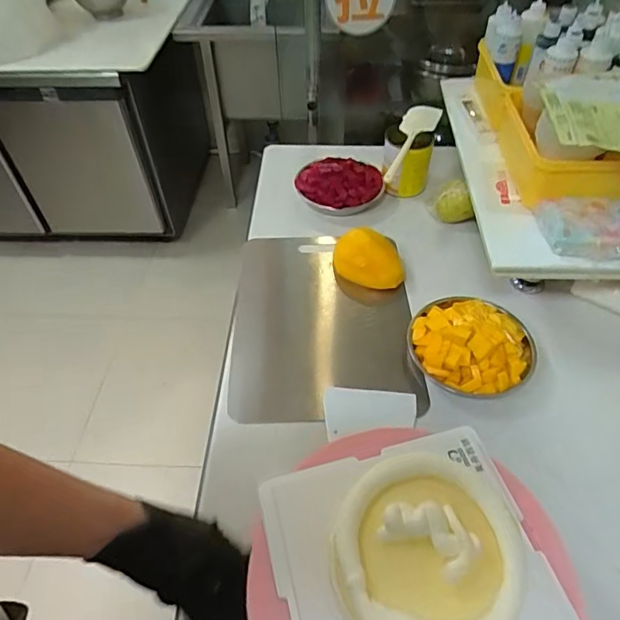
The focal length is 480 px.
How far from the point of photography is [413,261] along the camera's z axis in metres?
0.92

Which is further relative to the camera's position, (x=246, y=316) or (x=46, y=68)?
(x=46, y=68)

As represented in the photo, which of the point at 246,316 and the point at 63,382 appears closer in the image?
the point at 246,316

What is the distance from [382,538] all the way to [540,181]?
563 millimetres

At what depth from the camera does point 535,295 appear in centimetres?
84.8

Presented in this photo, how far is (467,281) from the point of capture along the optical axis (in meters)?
0.86

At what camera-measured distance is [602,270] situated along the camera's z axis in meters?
0.67

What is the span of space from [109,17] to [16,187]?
0.86 meters

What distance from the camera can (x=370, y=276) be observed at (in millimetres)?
850

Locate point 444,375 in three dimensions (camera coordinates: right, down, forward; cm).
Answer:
(19.5, 9.4, 70.0)

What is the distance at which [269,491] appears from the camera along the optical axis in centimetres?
47.7

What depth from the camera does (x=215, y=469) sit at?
674 mm

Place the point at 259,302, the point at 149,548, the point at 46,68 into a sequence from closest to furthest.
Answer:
the point at 149,548, the point at 259,302, the point at 46,68

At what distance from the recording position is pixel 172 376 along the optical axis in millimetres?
1956

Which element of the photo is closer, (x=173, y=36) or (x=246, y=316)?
(x=246, y=316)

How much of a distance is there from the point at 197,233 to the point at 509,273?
203.9 cm

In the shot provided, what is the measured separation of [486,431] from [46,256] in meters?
2.25

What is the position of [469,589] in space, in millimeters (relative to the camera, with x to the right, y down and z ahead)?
(115, 202, 350)

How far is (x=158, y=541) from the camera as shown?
1.571 feet

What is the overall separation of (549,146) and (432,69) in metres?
1.55

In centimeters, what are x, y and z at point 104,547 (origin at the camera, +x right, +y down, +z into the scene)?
(-19.3, 22.4, 45.6)

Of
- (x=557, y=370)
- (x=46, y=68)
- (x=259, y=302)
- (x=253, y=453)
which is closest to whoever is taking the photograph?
(x=253, y=453)

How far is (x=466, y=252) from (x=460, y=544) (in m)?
0.63
